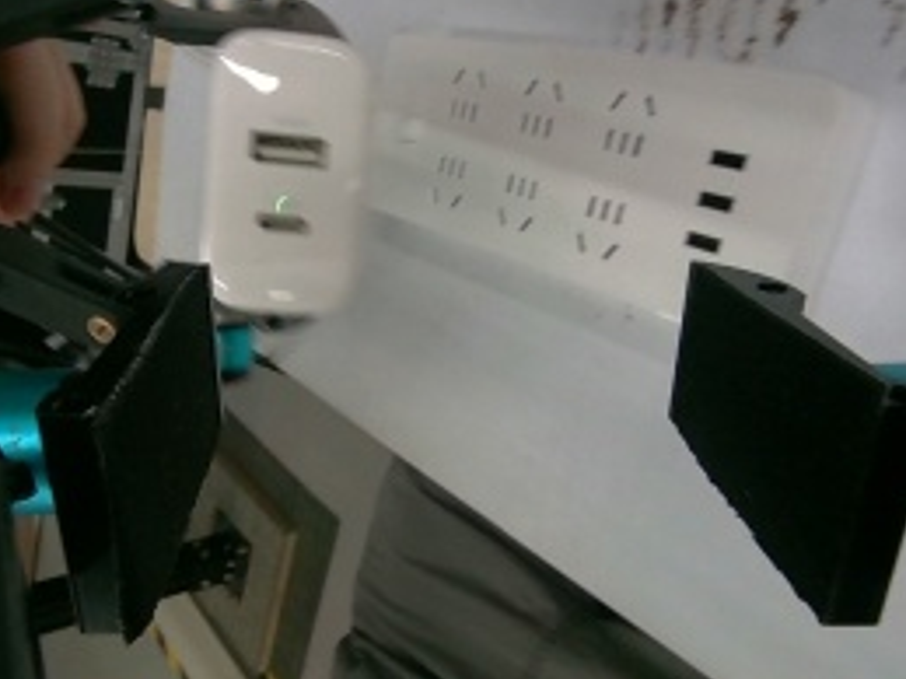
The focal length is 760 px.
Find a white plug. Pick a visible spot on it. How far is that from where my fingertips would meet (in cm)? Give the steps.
Where the fingertips would meet: pixel (433, 362), depth ≈ 11.2 cm
White plug: pixel (267, 92), depth ≈ 12.8 cm
Forward = object depth − fingertip depth = 12.8 − 11.2 = 1.6 cm
Right of the fingertips ≈ -2.7 cm
Down from the fingertips ≈ -4.4 cm
Total distance = √(forward² + right² + down²) = √(1.6² + (-2.7)² + (-4.4)²) = 5.4 cm
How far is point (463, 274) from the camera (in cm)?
38.2
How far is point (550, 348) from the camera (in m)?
0.34
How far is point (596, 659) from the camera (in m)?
0.46
